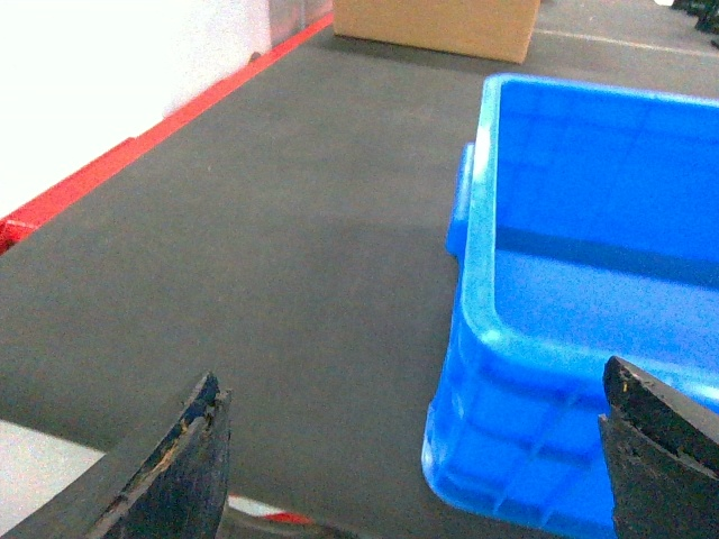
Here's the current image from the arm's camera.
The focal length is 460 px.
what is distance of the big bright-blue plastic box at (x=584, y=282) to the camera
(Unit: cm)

45.2 cm

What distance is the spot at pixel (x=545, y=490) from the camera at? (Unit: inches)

9.8 in

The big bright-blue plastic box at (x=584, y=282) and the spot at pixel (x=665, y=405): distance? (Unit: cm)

40.4 cm

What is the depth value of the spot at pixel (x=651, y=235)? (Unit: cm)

47.3 cm

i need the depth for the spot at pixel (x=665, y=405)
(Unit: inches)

3.2 in

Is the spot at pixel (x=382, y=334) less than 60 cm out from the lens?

Yes

